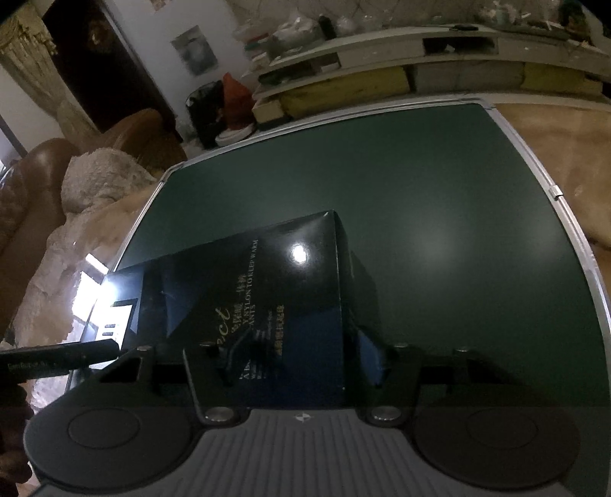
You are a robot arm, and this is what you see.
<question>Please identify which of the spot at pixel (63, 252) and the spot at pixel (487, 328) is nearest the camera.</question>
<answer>the spot at pixel (487, 328)</answer>
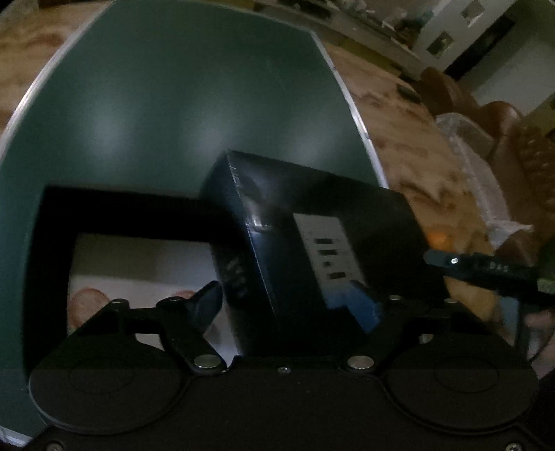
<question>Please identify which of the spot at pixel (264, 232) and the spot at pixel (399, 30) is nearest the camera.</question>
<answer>the spot at pixel (264, 232)</answer>
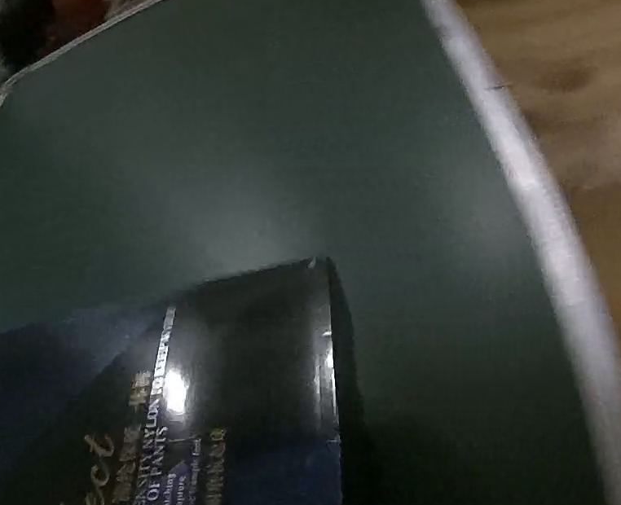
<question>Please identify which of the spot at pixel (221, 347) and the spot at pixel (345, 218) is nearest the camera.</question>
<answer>the spot at pixel (221, 347)</answer>
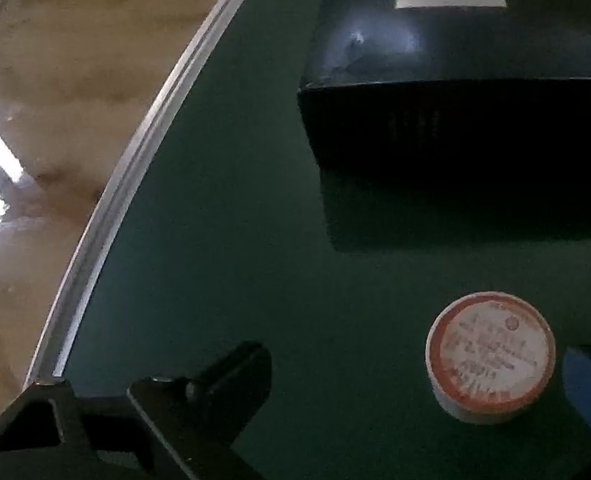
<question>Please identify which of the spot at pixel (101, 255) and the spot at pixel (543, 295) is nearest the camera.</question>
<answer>the spot at pixel (543, 295)</answer>
